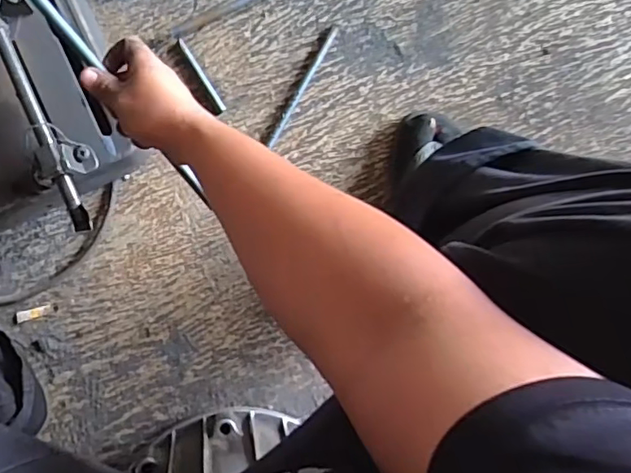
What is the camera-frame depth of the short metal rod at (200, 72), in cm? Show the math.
Opposite edges: (180, 38), (221, 114)
Real span parallel to the image plane ≈ 11.3 cm
Apparent span = √((221 − 180)² + (114 − 38)²) = 86 px
Focal length ≈ 550 px
Depth = focal length × real span ÷ apparent span = 550 × 11.3 ÷ 86 = 72.3 cm
